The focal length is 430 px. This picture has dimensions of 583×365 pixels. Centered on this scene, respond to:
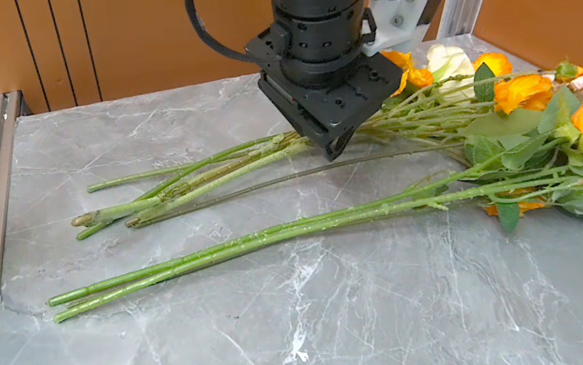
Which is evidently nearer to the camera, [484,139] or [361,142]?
[484,139]

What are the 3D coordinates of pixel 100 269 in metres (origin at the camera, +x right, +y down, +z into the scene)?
(-0.157, 0.066, 0.332)

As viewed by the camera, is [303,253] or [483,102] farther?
[483,102]

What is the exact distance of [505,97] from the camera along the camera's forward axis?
434 mm

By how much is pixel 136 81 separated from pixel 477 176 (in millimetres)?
467

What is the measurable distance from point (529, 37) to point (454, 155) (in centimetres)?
36.1

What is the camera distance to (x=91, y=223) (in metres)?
0.315

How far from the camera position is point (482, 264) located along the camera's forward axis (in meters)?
0.366

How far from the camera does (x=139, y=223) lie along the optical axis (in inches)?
14.65

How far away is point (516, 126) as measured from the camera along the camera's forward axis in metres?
0.435

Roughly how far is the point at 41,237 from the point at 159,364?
0.166 meters

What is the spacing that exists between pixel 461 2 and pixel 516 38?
111 millimetres

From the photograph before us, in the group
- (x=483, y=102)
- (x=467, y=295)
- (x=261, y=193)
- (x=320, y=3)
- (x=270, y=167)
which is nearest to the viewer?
(x=320, y=3)

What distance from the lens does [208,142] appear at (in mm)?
477

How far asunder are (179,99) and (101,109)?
99mm

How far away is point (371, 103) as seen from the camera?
293 millimetres

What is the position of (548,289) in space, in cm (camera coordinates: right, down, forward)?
(19.3, 7.6, 35.3)

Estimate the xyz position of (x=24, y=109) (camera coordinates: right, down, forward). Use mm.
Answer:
(-365, -93, 543)

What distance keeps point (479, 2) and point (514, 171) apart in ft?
1.655

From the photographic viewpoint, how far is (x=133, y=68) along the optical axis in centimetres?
59.7

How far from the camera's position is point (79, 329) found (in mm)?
290

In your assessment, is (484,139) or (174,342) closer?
(174,342)

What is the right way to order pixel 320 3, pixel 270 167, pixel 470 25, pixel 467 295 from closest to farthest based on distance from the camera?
pixel 320 3
pixel 467 295
pixel 270 167
pixel 470 25
